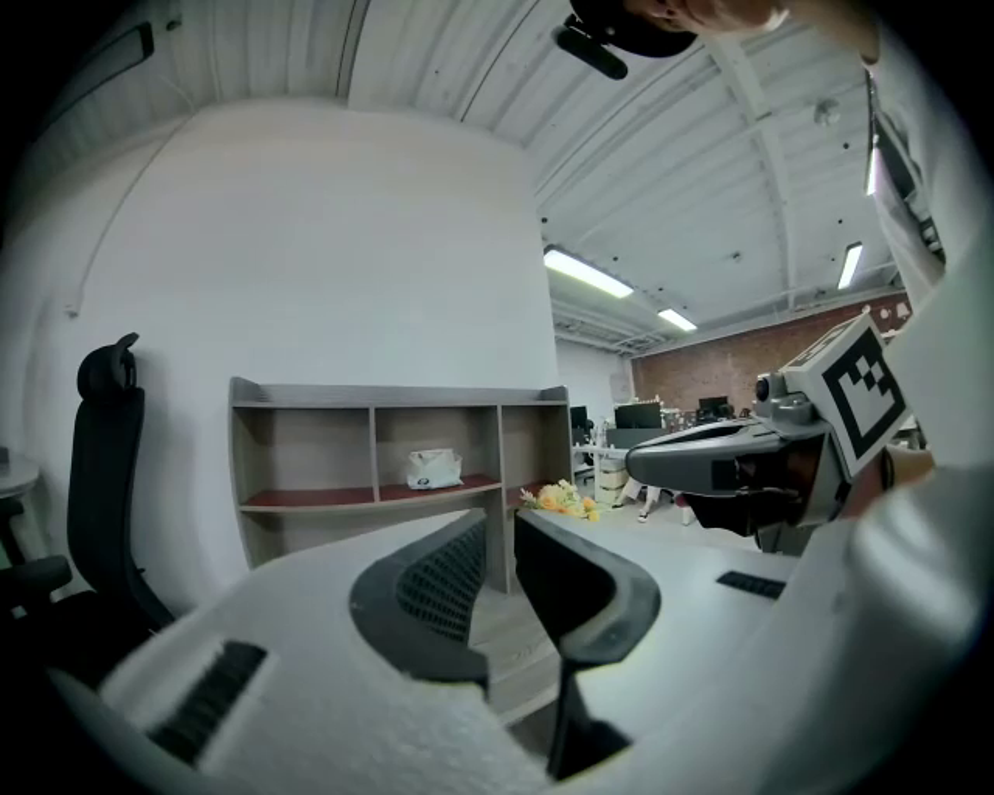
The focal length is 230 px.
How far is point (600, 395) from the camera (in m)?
4.267
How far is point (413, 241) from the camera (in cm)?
66.2
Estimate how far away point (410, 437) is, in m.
0.611
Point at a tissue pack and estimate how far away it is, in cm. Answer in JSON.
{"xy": [435, 466], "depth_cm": 55.0}
